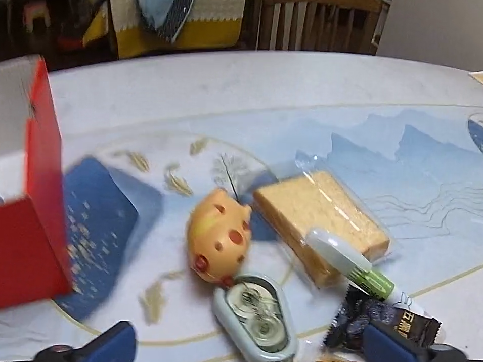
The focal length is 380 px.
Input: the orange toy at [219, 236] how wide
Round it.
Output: Approximately 5 centimetres.
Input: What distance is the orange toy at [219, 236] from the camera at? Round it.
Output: Approximately 26 centimetres.
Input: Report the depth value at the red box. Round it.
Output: Approximately 21 centimetres.
